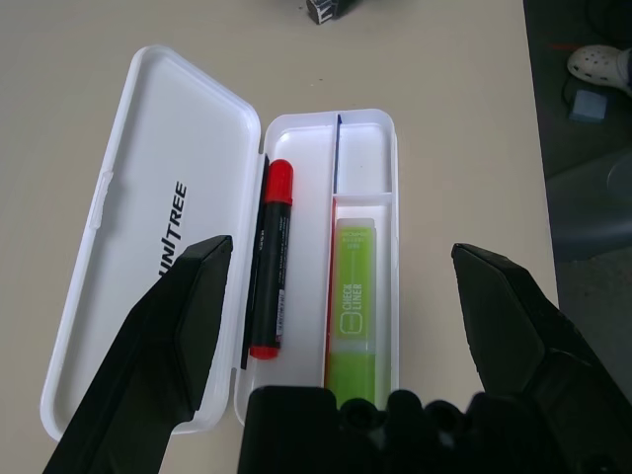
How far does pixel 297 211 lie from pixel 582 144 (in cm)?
117.7

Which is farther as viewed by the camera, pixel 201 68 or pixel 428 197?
pixel 201 68

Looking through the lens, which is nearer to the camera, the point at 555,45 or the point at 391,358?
the point at 391,358

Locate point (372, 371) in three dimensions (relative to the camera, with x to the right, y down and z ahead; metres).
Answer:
(0.030, 0.069, 0.205)

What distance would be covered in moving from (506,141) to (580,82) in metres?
1.212

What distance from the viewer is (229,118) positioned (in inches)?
9.85

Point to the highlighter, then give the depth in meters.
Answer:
(354, 307), 0.215 meters

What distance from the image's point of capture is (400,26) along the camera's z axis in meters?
0.292

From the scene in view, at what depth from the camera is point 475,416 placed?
0.204 feet

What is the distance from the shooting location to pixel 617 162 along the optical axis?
1.175 feet

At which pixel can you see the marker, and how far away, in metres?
(272, 263), 0.230 metres

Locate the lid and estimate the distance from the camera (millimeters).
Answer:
(128,197), 192 millimeters

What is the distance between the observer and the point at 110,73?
33.6 cm

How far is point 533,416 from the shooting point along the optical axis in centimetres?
6.2

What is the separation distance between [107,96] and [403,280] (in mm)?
288

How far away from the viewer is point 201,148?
23.2cm

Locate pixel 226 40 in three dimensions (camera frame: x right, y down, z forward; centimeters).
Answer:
(-7.5, -16.6, 32.2)

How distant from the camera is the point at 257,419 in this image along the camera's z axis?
62 millimetres

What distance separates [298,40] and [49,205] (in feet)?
0.761

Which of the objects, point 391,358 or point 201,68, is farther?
point 201,68
